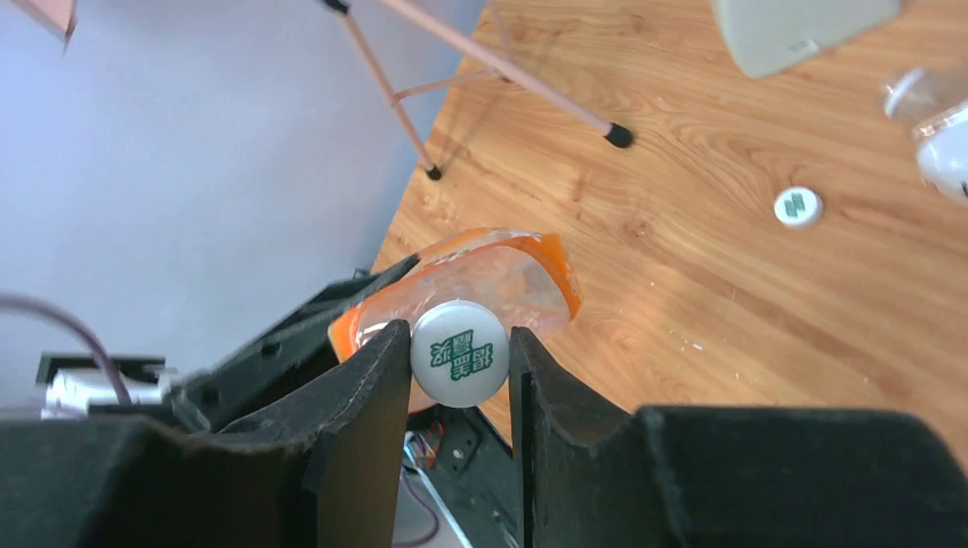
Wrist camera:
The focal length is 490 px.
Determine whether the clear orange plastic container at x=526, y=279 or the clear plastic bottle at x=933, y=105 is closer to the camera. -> the clear orange plastic container
